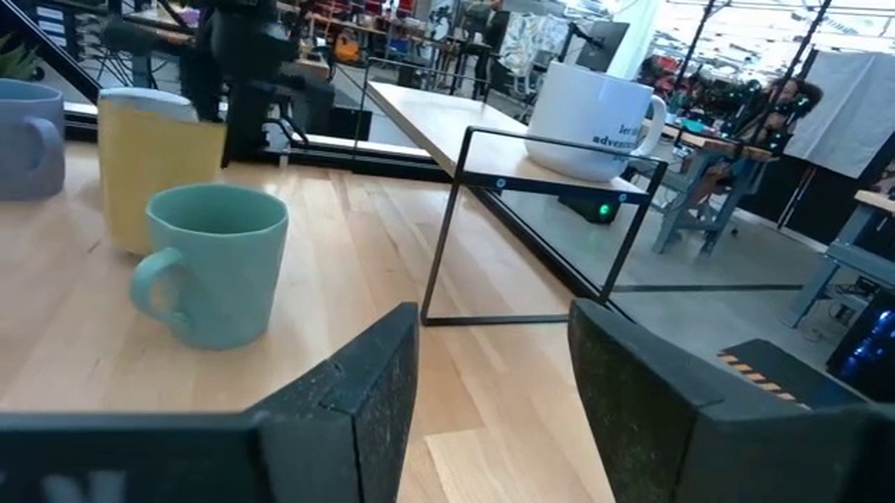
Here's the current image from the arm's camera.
the sage green mug at pixel column 210, row 266 estimated length: 5in.
the sage green mug at pixel column 210, row 266 est. width: 3in.
farthest of the sage green mug at pixel column 210, row 266 and the cream-yellow mug at pixel column 154, row 166: The cream-yellow mug.
estimated 3D distance, the cream-yellow mug at pixel column 154, row 166 to the sage green mug at pixel column 210, row 266: 5in.
